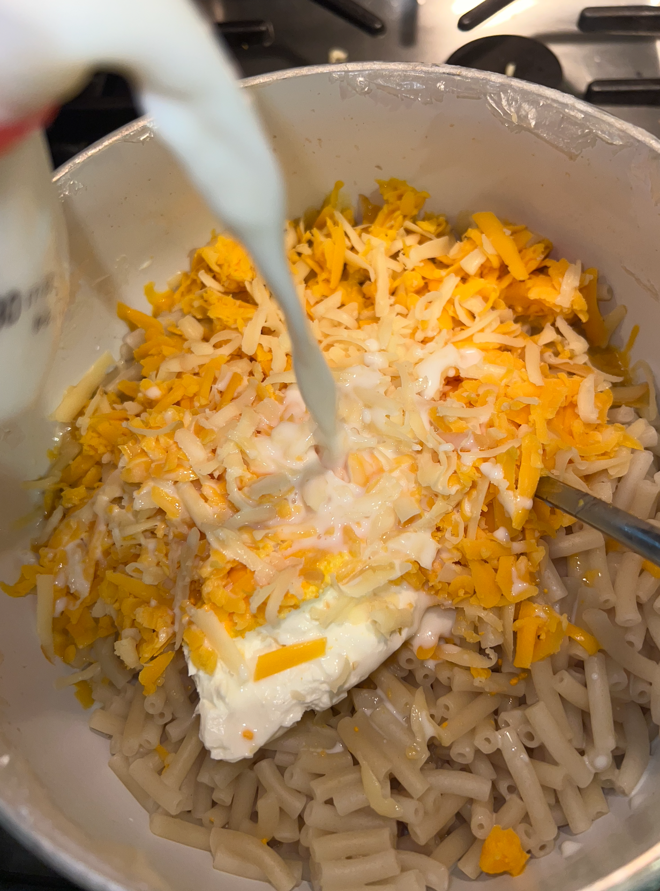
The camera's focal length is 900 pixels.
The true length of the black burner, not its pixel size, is 5.6 centimeters.
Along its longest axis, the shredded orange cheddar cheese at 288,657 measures 3.0 centimeters.
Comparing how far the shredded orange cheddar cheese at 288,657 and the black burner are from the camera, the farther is the black burner.
